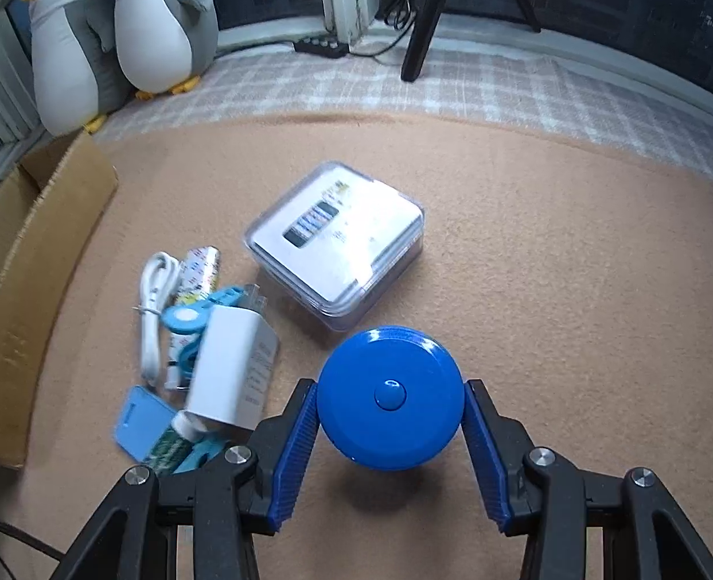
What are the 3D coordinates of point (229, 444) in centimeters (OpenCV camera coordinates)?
(-5.7, 6.6, 13.7)

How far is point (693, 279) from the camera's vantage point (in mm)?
149

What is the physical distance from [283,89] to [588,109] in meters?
0.282

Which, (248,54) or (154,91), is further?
(248,54)

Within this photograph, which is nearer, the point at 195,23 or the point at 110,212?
the point at 110,212

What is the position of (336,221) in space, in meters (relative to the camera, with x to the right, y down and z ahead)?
(-0.010, -0.032, 0.167)

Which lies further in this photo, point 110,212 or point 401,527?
point 110,212

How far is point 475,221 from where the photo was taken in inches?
7.35

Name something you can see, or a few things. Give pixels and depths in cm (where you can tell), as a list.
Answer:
- round blue tape measure (391, 395): 10.8 cm
- cardboard box (24, 300)
- coiled white cable (153, 312)
- clear plastic case (336, 239)
- light blue tag (140, 422): 15.1 cm
- white charger (233, 368): 12.8 cm

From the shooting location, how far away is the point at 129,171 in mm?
261

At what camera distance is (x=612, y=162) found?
200 mm

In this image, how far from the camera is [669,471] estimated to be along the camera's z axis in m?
0.106

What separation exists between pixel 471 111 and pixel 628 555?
0.283 metres

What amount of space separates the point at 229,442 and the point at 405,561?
0.090 metres

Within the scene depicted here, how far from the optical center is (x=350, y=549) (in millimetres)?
119

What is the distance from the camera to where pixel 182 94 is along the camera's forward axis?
0.324 meters

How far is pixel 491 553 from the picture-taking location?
110 mm

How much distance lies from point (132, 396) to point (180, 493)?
12.5 cm
